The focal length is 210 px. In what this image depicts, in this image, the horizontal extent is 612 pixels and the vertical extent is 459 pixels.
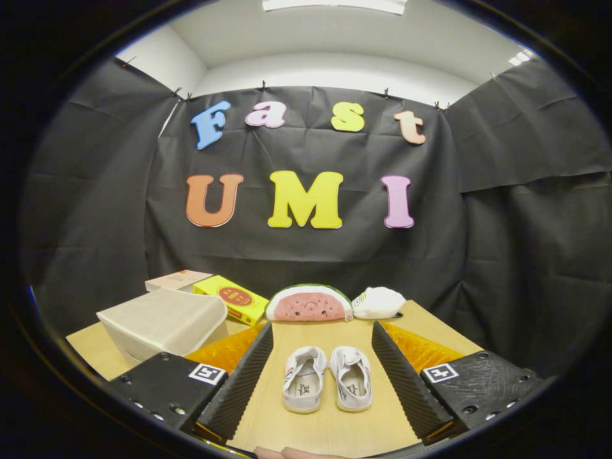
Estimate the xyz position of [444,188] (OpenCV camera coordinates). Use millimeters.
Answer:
(757, -269, 926)

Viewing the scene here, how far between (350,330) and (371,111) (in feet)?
4.202

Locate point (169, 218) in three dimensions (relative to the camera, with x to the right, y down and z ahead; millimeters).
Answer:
(-781, -72, 980)

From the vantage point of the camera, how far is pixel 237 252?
97.5 cm

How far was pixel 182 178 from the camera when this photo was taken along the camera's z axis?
1.010m

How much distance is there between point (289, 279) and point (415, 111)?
54.53 inches

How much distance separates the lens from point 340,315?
0.642 m

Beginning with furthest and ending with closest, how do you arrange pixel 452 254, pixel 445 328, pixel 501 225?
pixel 452 254 > pixel 501 225 > pixel 445 328

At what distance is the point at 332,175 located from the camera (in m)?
0.988

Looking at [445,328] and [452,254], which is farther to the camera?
[452,254]

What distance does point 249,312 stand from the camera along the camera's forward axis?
0.599m

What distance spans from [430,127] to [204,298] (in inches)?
58.19

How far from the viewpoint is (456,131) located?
0.885m

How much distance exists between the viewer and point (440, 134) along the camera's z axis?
0.951m

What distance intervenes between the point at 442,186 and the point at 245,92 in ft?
4.591

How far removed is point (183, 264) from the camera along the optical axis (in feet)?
3.157

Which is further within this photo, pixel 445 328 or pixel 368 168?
pixel 368 168
